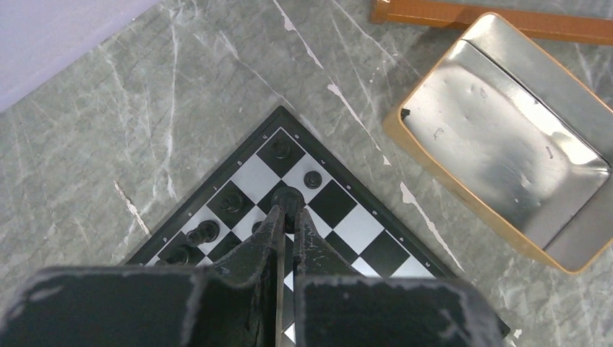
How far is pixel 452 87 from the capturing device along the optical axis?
28.6 centimetres

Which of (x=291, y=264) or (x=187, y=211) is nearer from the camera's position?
(x=291, y=264)

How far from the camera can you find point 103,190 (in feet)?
0.968

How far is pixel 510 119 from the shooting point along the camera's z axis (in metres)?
0.284

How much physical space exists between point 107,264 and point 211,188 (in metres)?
0.130

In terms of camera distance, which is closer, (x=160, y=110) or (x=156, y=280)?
(x=156, y=280)

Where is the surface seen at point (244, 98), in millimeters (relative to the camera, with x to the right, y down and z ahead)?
(-57, -72, 293)

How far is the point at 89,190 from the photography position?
0.295 metres

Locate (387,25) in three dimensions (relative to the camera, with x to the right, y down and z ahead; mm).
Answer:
(77, -140, 290)

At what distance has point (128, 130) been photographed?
0.967 feet

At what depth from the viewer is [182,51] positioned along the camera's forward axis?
0.294 metres

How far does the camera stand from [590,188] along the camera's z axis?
0.282 meters

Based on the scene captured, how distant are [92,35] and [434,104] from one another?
324 millimetres

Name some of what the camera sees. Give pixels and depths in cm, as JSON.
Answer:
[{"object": "tan tin", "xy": [506, 144], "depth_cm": 28.5}]

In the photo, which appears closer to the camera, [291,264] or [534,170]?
[291,264]

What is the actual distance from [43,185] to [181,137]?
14.1 centimetres

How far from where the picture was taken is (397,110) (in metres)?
0.243

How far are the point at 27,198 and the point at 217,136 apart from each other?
194 mm
